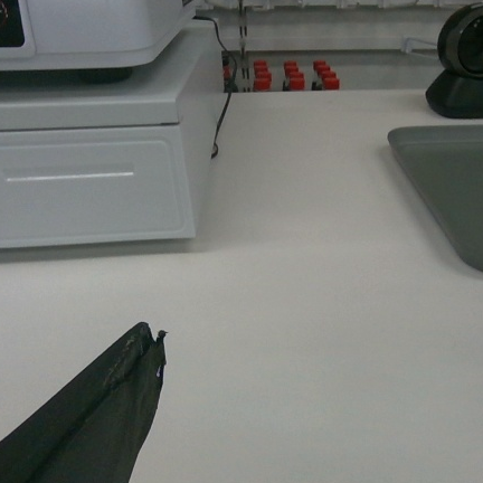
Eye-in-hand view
Query: What's the offset between my fingertips and the white cash register at x=54, y=97, per axis of my own frame?
(A) left by 15 cm, up by 0 cm, forward by 20 cm
(B) right by 15 cm, up by 0 cm, forward by 20 cm
Result: A
